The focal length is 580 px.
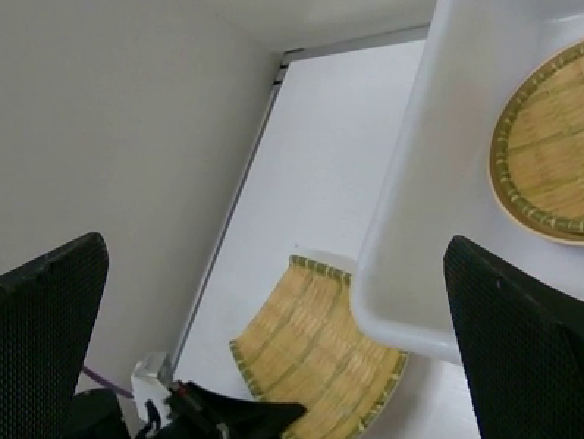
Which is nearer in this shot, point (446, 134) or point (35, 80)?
point (446, 134)

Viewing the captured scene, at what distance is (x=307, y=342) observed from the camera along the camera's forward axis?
0.627 m

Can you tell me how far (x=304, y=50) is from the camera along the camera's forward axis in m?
0.887

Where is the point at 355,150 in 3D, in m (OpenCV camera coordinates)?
(0.079, -0.086, 0.709)

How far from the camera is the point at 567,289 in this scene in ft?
1.534

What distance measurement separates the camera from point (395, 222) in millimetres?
475

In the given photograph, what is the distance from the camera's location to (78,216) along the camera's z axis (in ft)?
2.519

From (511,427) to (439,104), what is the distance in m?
0.428

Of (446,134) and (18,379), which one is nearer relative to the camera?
(18,379)

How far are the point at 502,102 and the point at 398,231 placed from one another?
178 millimetres

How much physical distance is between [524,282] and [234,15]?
830 millimetres

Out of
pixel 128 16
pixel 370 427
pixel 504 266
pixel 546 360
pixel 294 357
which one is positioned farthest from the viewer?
pixel 128 16

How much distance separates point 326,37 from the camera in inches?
32.92

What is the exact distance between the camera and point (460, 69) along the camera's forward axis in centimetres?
51.3

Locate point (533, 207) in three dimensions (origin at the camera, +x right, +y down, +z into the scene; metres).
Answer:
(0.198, -0.010, 0.471)

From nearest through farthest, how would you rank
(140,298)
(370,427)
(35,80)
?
(370,427) < (35,80) < (140,298)

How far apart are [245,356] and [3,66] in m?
0.454

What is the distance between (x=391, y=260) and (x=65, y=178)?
47.7 cm

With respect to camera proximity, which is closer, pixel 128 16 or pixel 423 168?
pixel 423 168

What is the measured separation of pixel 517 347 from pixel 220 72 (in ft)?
2.737

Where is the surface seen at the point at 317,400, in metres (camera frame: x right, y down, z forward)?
(0.025, 0.176, 0.579)

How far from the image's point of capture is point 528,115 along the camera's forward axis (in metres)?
0.515

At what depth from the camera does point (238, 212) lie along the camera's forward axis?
842 millimetres
